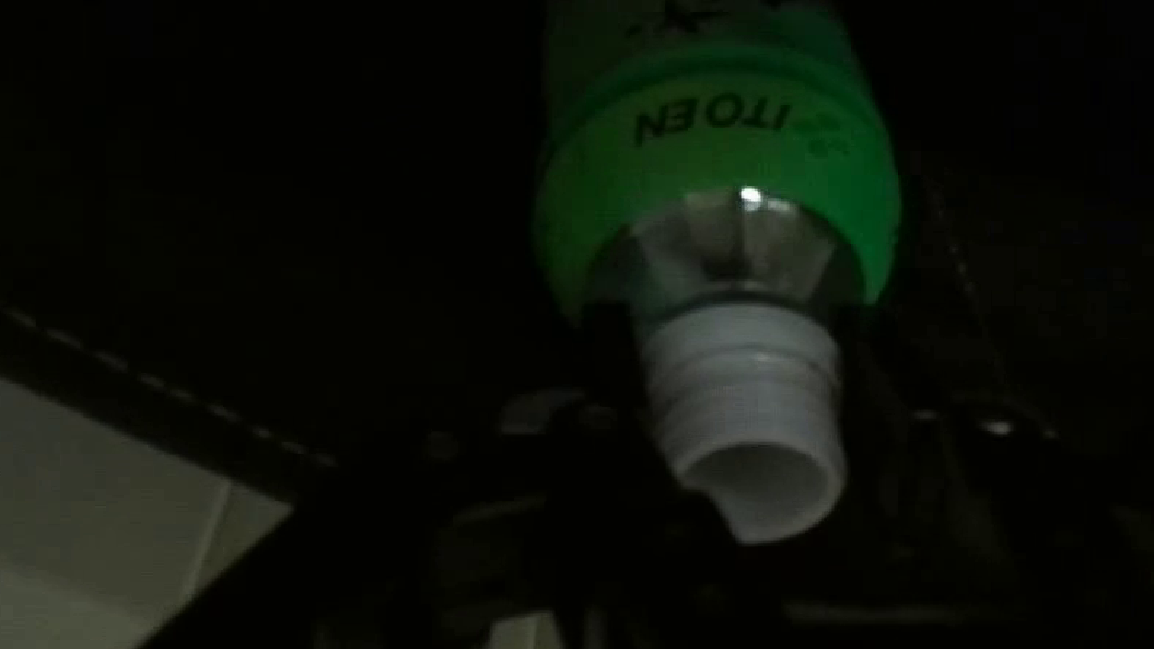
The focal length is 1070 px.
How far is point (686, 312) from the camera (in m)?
0.16
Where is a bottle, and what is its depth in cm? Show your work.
Location: (716, 217)
Edges: (534, 233), (870, 97)
Size in the image = √((870 − 534)² + (233 − 97)²) = 362 px
Physical size ≈ 6.1 cm
Depth = focal length × physical size ÷ size in the image = 1070 × 6.1 ÷ 362 = 18.0 cm
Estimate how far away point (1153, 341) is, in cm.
21.9
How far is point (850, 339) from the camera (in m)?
0.15
